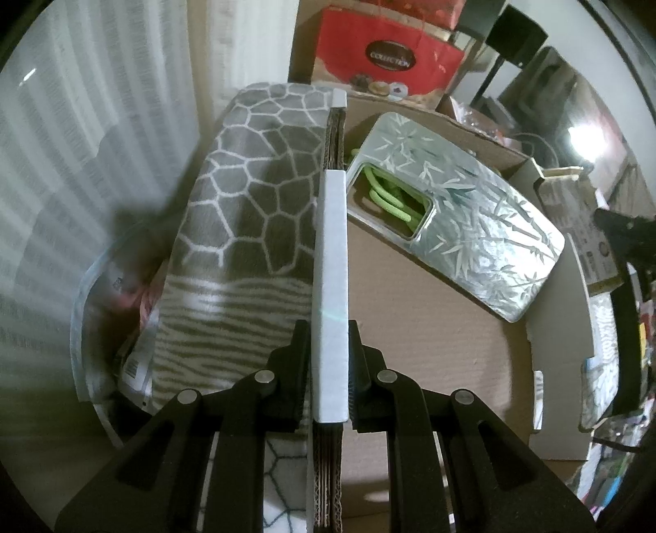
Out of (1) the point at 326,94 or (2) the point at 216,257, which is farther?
(1) the point at 326,94

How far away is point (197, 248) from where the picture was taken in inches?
5.16

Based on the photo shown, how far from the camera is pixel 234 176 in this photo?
0.153 m

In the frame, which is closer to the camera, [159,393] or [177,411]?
[177,411]

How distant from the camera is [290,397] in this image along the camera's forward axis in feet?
0.205

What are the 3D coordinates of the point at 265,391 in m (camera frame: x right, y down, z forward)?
(-0.020, 0.046, 0.061)

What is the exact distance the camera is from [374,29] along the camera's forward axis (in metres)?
0.379

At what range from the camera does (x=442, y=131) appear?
213 mm

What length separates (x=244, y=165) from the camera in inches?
6.23

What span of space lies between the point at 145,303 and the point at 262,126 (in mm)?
351

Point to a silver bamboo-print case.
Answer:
(476, 209)

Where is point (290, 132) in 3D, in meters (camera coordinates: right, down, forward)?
(-0.032, -0.080, 0.176)

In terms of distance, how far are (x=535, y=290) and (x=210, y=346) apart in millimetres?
247

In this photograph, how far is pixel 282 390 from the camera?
6.4 cm

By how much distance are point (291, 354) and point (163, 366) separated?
0.283 feet

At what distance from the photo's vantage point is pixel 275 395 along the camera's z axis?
6.2cm

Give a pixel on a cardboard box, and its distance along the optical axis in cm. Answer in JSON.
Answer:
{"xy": [414, 328], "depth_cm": 14.3}
